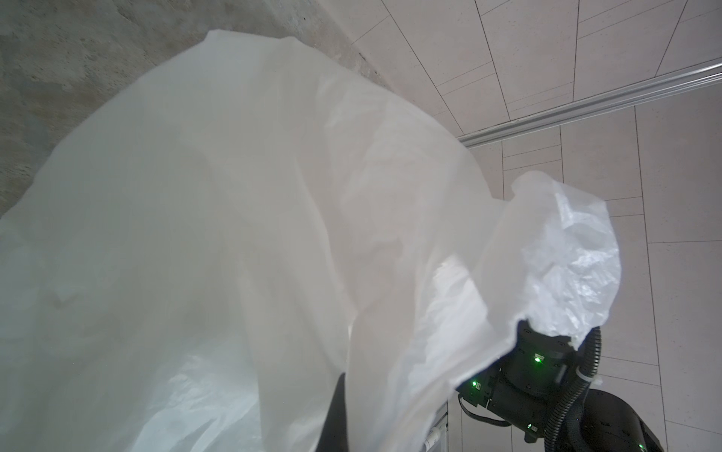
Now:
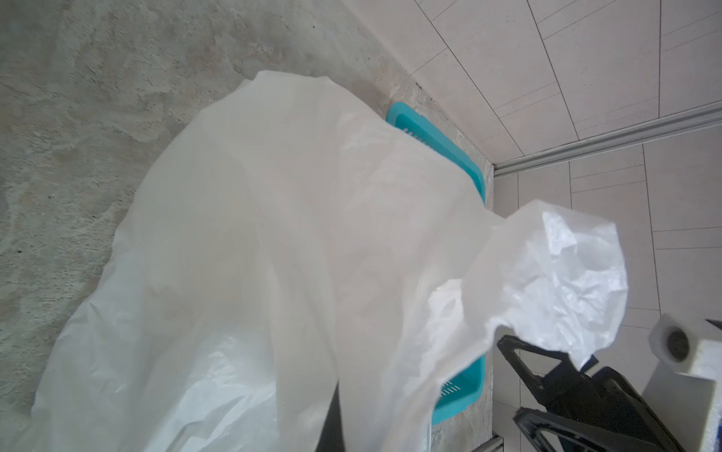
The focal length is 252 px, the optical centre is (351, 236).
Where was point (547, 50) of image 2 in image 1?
[484, 28]
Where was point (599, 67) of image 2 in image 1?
[528, 49]
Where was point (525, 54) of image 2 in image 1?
[464, 30]
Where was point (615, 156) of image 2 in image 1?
[538, 137]
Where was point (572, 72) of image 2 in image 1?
[505, 53]
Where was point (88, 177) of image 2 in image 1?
out of view
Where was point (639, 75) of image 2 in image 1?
[559, 60]
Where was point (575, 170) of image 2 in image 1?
[507, 149]
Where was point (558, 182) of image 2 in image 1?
[493, 160]
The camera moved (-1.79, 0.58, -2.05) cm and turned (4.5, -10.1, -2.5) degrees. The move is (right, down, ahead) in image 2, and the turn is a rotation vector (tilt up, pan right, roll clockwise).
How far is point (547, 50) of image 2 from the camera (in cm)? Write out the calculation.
In image 1: (484, 28)
Lens distortion: small, but non-square pixels can throw off triangulation
Depth ≈ 46.3 cm
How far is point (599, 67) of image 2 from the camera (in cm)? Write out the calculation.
In image 1: (528, 49)
Lens distortion: small, but non-square pixels can throw off triangulation
Depth ≈ 48.2 cm
